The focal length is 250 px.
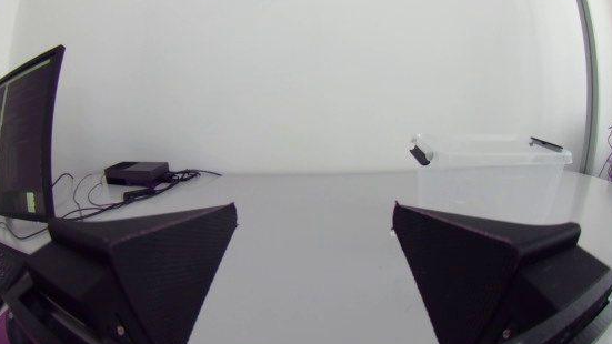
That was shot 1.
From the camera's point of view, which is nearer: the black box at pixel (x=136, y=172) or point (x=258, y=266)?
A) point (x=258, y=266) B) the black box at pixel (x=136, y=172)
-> A) point (x=258, y=266)
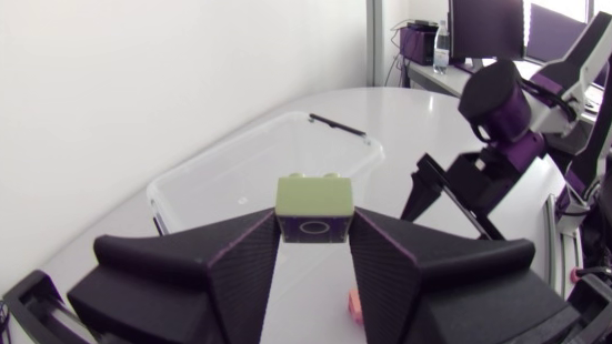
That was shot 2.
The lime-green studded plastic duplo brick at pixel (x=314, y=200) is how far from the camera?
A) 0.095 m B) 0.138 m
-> A) 0.095 m
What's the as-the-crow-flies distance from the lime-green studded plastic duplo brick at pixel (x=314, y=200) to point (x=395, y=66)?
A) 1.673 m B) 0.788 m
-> A) 1.673 m
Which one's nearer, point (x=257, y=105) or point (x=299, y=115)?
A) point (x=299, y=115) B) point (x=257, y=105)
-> A) point (x=299, y=115)
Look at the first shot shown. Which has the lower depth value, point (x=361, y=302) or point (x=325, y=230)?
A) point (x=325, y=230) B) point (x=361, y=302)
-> B) point (x=361, y=302)
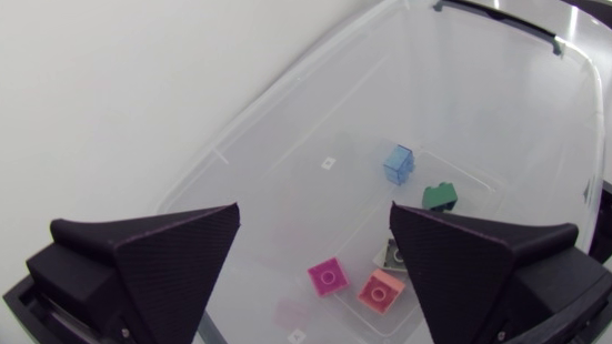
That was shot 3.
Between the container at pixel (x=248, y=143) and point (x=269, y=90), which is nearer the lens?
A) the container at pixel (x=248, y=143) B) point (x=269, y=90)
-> A) the container at pixel (x=248, y=143)
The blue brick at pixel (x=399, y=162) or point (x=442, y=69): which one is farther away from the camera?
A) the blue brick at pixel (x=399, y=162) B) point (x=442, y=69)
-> B) point (x=442, y=69)
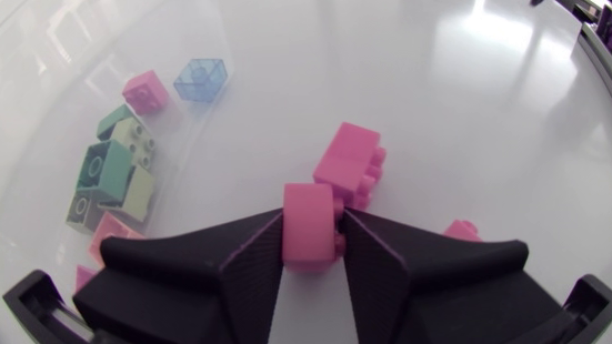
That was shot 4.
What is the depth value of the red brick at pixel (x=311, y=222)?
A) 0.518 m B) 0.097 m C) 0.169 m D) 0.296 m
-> B) 0.097 m
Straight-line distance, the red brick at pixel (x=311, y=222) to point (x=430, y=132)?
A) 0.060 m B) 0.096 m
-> B) 0.096 m
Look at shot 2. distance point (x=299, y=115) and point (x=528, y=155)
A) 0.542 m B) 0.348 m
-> B) 0.348 m
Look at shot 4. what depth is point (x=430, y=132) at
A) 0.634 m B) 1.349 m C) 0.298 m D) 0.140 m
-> D) 0.140 m
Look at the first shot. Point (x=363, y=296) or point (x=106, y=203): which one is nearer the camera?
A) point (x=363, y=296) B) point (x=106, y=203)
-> A) point (x=363, y=296)
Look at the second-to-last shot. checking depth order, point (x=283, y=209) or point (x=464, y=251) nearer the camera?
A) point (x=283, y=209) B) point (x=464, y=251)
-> B) point (x=464, y=251)
